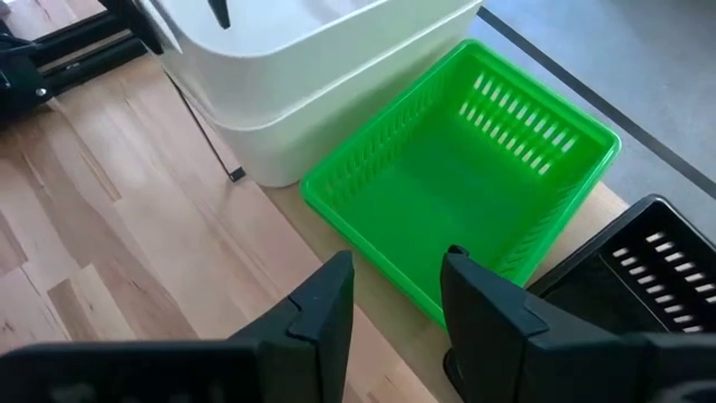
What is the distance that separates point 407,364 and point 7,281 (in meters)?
0.400

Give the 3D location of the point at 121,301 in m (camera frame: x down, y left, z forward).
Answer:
(0.097, 0.239, 0.352)

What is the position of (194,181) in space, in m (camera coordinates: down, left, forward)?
(-0.024, 0.195, 0.413)

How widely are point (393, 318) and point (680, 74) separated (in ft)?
7.420

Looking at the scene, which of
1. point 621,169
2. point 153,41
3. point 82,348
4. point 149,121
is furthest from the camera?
point 621,169

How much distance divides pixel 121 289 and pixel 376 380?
266 mm

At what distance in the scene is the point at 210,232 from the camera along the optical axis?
0.389 m

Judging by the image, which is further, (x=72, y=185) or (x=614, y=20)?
(x=614, y=20)

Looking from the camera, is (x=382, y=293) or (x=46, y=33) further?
(x=46, y=33)

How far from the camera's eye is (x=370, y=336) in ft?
1.170

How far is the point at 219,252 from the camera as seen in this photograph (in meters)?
0.381

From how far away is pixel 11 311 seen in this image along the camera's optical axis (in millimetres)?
341

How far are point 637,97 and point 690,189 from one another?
49.4 cm

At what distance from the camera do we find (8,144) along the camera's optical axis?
16.25 inches

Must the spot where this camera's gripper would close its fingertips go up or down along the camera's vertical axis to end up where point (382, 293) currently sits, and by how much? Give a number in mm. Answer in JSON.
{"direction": "down", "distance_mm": 75}

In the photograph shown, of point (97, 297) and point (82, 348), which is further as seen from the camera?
point (97, 297)

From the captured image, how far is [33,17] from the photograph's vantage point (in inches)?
19.35

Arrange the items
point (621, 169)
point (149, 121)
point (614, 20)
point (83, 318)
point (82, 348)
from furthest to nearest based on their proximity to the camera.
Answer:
point (614, 20), point (621, 169), point (149, 121), point (83, 318), point (82, 348)

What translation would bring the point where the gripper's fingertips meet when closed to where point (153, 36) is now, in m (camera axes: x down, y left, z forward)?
(-0.110, 0.126, 0.087)

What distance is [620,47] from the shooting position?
1.859 meters

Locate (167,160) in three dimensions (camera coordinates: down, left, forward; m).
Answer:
(-0.049, 0.231, 0.421)

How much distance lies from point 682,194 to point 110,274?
1.981 meters

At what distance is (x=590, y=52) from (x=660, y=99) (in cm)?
39.9

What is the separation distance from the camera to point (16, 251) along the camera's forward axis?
0.365 m

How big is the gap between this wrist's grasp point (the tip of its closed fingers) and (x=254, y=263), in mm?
300

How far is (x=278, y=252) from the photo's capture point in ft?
1.264

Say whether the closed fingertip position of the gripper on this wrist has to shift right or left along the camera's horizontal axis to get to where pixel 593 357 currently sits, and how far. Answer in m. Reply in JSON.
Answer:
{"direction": "right", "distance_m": 0.019}
